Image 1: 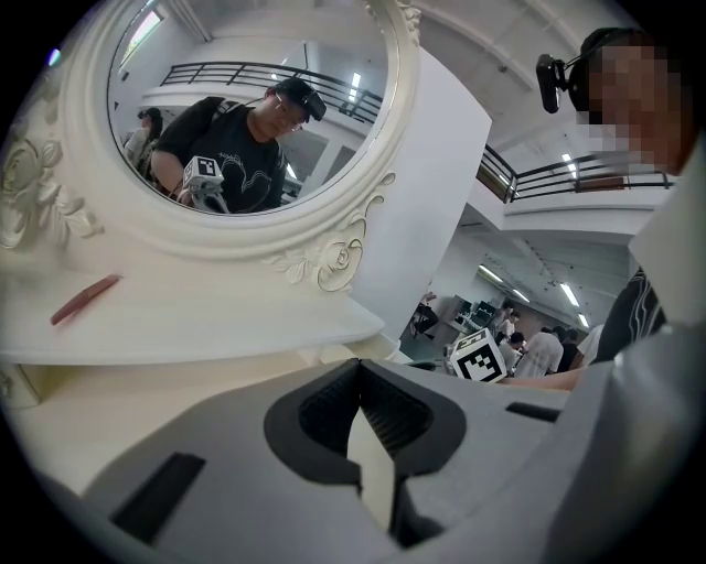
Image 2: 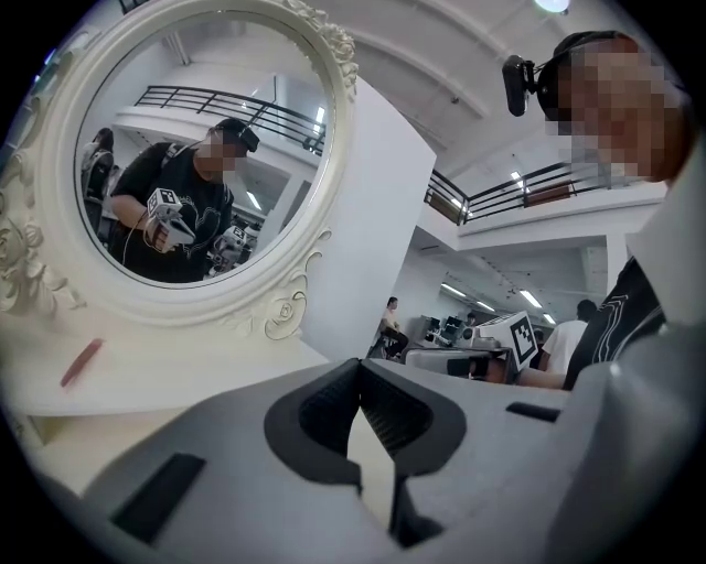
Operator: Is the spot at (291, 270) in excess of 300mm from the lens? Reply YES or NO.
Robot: YES.
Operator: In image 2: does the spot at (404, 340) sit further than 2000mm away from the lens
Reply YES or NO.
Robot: YES.
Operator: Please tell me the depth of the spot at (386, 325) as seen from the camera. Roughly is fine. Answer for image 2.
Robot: Approximately 2878mm.
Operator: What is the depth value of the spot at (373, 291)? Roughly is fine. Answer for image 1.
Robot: Roughly 647mm from the viewpoint.
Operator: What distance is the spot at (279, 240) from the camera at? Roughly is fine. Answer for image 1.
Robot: Estimated at 226mm.
